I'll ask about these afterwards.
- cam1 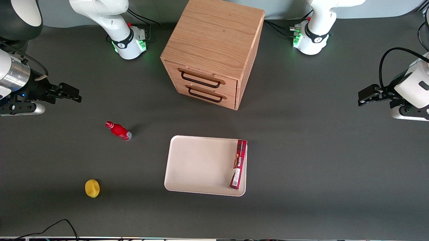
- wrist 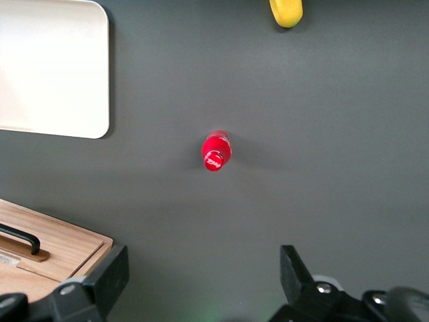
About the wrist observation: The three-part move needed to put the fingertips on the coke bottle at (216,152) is 0.007 m right, 0.037 m up and 0.232 m forward.
